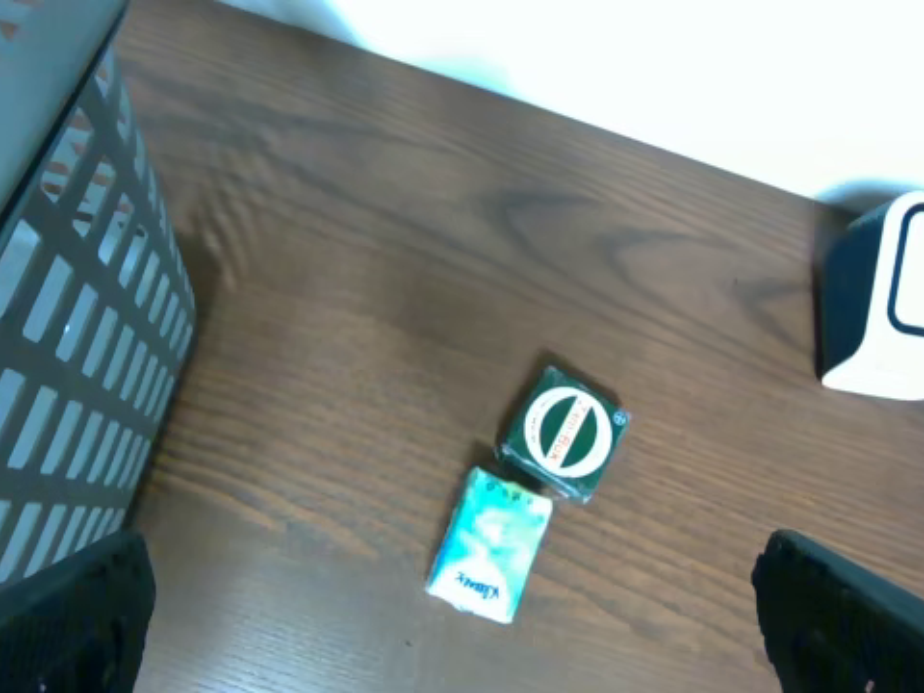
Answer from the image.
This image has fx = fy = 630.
Project the fingertip-to-teal pack located at [486, 559] vector onto the approach axis: how long is it in inches?
Answer: 7.6
The white barcode scanner located at [913, 272] sits on which side of the fingers, left or right?
Answer: right
Measured only along the gripper's pointing direction, how far away from the fingertips is the white barcode scanner located at [913, 272] in inches?
Answer: 12.0
gripper to the teal pack located at [486, 559]: go left or go right?
Answer: right
